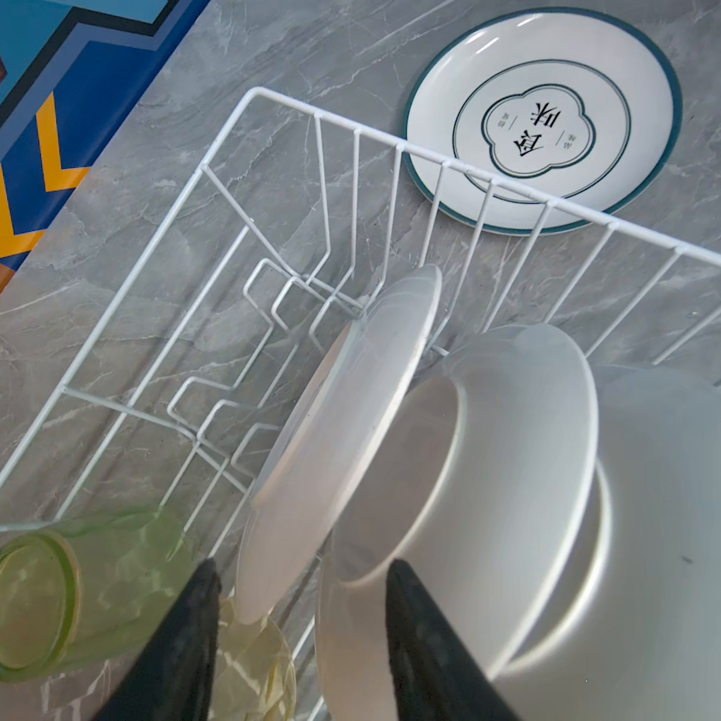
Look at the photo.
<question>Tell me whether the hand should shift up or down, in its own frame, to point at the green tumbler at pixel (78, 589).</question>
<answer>It's down.</answer>
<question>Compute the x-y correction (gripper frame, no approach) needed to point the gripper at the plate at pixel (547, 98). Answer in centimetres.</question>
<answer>It's 18.6 centimetres right and 11.2 centimetres up.</answer>
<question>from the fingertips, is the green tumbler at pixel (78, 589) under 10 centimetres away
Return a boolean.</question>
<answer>false</answer>
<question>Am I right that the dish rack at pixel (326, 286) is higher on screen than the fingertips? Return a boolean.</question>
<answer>True.</answer>
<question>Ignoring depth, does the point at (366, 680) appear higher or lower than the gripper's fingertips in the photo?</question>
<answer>The point at (366, 680) is lower in the photo.</answer>
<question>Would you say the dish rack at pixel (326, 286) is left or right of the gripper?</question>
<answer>Right, I think.</answer>
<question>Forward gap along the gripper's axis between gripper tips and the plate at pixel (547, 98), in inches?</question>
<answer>11.2 inches ahead.</answer>
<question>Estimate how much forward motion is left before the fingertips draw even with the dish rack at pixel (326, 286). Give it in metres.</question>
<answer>0.247 metres in the pointing direction.</answer>
